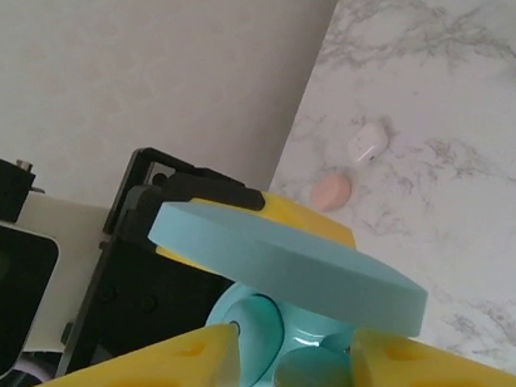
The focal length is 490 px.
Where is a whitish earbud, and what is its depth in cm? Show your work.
Position in the image: (369, 145)
Edges: (352, 160), (384, 128)
Span in pixels = √((384 - 352)² + (160 - 128)²) = 45 px
Real span ≈ 6.0 cm
Depth = focal length · real span / span in pixels = 490 · 6.0 / 45 = 65.3 cm
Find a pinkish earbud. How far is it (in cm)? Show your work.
Position in the image: (329, 190)
Edges: (320, 180), (343, 204)
Span in pixels = √((343 - 320)² + (204 - 180)²) = 33 px
Real span ≈ 4.4 cm
Depth = focal length · real span / span in pixels = 490 · 4.4 / 33 = 65.3 cm
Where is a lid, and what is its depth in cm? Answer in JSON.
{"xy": [286, 260], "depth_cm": 7.5}
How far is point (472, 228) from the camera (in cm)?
47.6
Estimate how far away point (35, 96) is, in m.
0.648
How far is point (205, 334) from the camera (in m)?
0.083
